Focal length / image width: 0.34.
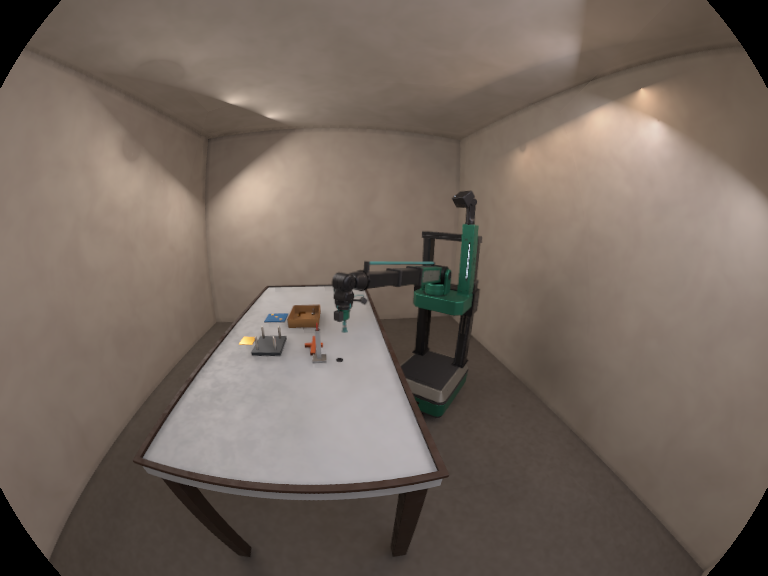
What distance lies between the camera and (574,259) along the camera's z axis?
1470 millimetres

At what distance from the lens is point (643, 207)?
2.862ft

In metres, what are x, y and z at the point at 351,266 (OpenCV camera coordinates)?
(-0.402, -0.266, 3.201)

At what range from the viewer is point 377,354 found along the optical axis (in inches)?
41.34

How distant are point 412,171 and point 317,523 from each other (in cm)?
342.2

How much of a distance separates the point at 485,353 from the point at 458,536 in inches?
77.78

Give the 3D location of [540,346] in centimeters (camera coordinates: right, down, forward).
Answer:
(127.5, 47.7, 182.6)

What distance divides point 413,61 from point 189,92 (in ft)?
5.72

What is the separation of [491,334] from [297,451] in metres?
2.45

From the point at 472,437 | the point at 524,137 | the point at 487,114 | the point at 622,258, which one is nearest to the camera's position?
the point at 622,258

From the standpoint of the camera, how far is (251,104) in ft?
5.79

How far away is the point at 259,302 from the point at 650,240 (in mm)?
2413

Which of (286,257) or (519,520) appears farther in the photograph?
(286,257)

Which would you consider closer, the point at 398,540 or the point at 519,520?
the point at 398,540

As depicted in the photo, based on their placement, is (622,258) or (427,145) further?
(427,145)

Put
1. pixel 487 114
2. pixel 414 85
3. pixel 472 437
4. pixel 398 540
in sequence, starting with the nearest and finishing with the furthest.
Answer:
pixel 398 540 < pixel 472 437 < pixel 414 85 < pixel 487 114

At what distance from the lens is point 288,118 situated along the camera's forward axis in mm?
2263

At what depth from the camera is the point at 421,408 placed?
1.67 m

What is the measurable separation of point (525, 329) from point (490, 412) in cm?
79.7

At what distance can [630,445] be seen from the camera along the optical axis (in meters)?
0.84

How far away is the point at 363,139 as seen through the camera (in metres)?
2.80

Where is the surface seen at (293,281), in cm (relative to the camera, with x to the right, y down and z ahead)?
(-112.8, -8.1, 311.9)

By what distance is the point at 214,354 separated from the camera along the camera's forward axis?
0.93m
